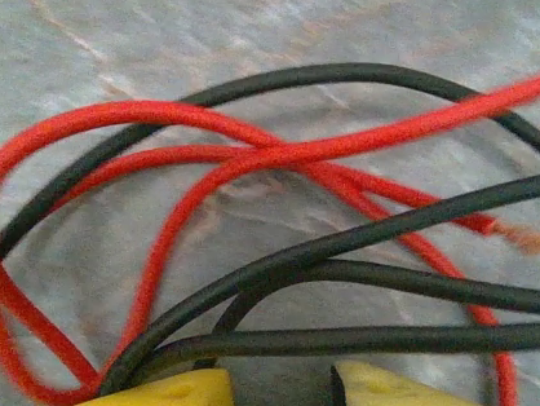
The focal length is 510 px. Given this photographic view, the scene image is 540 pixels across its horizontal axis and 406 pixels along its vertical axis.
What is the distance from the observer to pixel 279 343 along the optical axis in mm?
78

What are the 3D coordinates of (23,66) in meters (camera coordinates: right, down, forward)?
(-0.047, -0.026, 0.095)

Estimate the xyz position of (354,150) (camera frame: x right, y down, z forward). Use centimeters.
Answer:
(1.5, -1.0, 9.3)

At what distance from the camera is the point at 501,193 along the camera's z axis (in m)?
0.083

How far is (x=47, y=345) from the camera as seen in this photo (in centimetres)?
8.9

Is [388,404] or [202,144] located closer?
[388,404]

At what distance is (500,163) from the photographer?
0.099 meters

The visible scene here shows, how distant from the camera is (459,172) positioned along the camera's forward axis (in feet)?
0.323

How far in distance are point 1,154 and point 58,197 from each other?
0.51 inches

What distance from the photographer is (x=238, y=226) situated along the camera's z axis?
3.77 inches

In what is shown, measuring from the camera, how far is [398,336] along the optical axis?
7.6cm

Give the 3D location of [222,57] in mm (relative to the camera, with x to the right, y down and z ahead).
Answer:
(-9, -28, 97)

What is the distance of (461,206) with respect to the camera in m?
0.083

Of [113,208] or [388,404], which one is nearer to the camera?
[388,404]

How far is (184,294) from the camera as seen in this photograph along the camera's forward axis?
0.095 m

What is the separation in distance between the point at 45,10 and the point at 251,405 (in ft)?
0.277

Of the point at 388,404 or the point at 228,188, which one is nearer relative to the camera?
the point at 388,404

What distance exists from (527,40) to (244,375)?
8.5cm

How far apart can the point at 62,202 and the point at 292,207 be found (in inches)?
1.68

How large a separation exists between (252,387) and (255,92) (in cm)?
5.5

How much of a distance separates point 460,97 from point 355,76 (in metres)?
0.021
